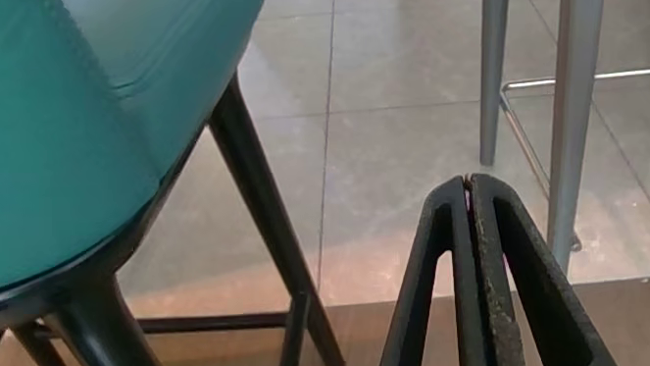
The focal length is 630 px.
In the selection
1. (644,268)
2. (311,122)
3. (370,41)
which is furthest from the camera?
(370,41)

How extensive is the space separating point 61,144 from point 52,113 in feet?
0.049

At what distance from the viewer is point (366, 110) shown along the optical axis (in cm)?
147.3

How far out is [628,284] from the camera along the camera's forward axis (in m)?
0.939

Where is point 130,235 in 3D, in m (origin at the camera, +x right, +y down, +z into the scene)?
(-0.100, 0.028, 0.349)

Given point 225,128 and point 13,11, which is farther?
point 225,128

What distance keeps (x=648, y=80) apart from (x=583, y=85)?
0.857 meters

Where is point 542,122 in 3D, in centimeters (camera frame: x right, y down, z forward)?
(47.7, -13.4, 134.6)

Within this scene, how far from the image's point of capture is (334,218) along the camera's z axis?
1.177 meters

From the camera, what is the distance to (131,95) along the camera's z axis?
324mm

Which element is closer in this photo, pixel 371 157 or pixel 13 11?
pixel 13 11

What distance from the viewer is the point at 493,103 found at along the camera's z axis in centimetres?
116.1

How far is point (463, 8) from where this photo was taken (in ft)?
6.164

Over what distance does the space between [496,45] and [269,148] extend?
0.540 meters

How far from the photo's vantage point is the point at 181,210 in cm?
125.6

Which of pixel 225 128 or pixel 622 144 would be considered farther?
pixel 622 144

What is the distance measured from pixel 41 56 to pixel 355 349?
745 mm

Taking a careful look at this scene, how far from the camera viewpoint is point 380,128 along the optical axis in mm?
1403

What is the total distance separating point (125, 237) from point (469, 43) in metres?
1.482

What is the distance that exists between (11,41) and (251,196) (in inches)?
16.51

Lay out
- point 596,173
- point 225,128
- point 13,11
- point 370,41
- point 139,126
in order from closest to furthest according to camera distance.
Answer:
1. point 13,11
2. point 139,126
3. point 225,128
4. point 596,173
5. point 370,41

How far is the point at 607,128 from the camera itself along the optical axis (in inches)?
50.55

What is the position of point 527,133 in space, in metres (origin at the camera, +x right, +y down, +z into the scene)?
(0.433, -0.105, 1.312)
